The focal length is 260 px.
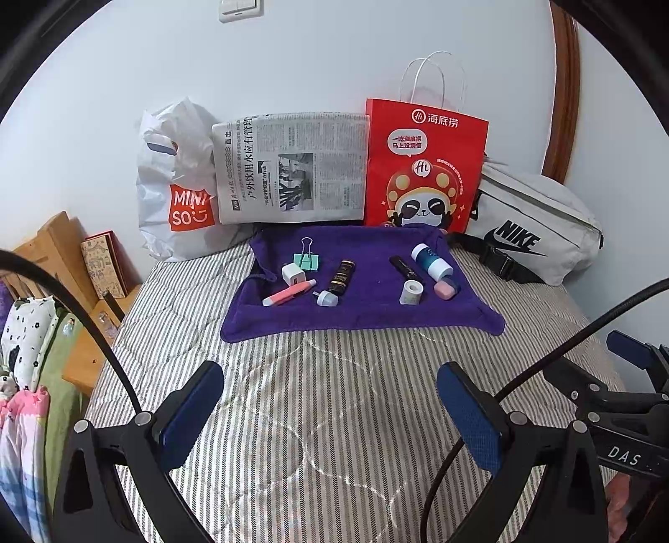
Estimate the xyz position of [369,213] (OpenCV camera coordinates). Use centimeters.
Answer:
(7.4, -14.6, 46.6)

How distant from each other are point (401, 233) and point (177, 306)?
1.371 ft

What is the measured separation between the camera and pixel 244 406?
0.254 metres

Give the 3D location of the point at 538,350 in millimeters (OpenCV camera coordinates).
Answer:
(322, 93, 292)

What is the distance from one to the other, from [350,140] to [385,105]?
8.9cm

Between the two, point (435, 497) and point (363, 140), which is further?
point (363, 140)

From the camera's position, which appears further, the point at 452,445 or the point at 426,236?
the point at 426,236

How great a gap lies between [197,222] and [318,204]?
21.5cm

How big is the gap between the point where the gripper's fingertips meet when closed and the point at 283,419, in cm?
16.2

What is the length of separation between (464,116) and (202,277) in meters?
0.555

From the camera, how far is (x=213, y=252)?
46.2 cm

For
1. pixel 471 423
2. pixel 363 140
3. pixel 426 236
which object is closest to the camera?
pixel 471 423

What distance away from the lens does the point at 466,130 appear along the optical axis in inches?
13.83

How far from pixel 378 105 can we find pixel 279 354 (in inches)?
15.94

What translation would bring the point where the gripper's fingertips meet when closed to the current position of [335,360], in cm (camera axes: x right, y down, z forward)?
(0.6, 5.0, 17.2)

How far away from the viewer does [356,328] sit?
1.089ft

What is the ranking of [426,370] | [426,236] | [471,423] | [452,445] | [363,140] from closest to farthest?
[471,423] < [452,445] < [426,370] < [363,140] < [426,236]

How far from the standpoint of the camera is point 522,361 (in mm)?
282

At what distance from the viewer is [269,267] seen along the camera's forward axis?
396 millimetres

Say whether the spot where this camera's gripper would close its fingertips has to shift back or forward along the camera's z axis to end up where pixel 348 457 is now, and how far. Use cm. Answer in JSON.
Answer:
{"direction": "forward", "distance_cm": 8.3}

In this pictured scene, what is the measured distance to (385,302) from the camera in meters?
0.367

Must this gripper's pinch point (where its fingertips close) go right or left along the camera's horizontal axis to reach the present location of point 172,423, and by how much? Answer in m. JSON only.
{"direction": "left", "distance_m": 0.052}

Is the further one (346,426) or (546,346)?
(546,346)

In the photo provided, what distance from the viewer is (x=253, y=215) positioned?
0.384m

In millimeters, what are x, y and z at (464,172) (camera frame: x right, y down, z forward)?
(256, -225, 404)

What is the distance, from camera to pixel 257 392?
268 mm

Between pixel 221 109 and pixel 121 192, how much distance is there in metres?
0.362
